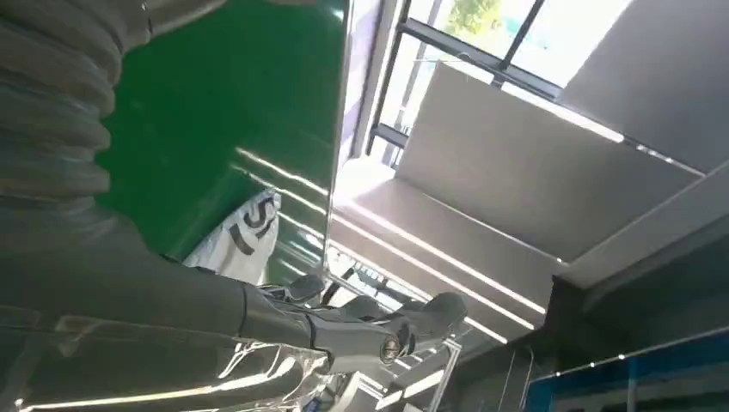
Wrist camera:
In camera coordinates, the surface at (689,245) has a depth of 3.08 meters.
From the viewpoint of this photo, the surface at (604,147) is 3.07 meters away.
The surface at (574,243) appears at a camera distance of 3.95 meters.
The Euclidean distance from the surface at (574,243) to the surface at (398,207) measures 1.95 meters.
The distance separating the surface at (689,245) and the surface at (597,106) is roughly 1.43 meters.
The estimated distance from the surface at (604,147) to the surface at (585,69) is 0.71 meters.
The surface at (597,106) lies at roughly 2.88 meters from the camera.
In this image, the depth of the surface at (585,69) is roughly 2.75 meters.
